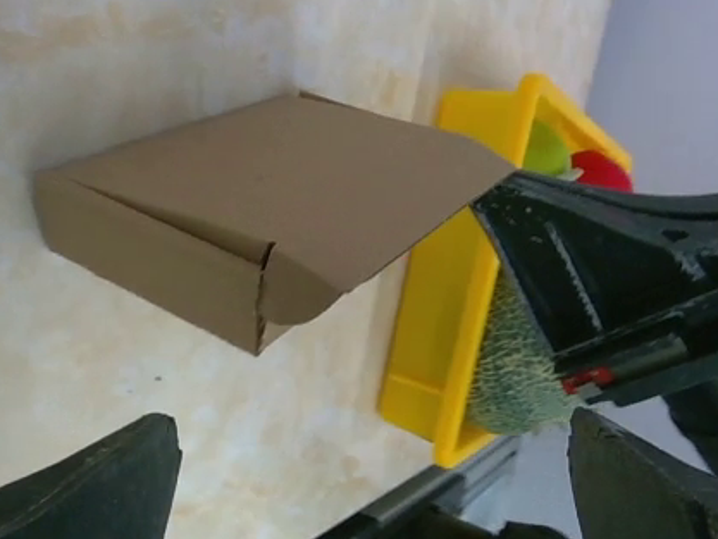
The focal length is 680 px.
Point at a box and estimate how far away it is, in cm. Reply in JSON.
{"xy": [240, 219], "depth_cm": 17.8}
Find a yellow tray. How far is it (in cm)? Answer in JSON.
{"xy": [453, 262], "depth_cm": 41.6}
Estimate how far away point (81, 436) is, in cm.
24.5
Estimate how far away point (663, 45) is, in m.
0.728
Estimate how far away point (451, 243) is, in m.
0.417
